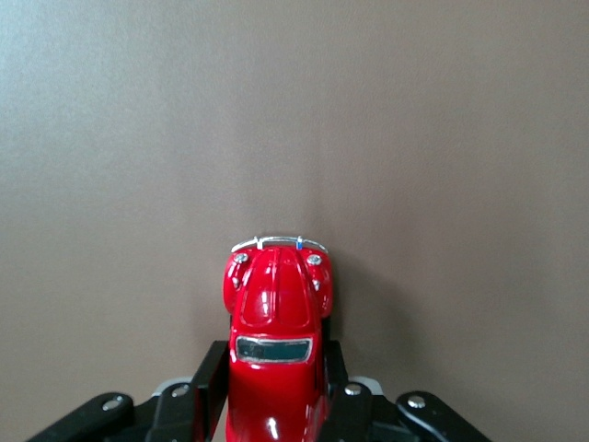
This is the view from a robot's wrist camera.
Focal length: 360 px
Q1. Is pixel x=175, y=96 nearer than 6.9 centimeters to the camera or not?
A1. no

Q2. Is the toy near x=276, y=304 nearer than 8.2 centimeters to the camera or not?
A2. no

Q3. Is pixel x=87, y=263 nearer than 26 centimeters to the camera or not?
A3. yes

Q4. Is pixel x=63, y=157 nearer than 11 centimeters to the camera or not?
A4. no

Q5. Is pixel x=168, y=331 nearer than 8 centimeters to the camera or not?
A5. no

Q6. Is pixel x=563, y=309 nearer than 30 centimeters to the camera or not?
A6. yes

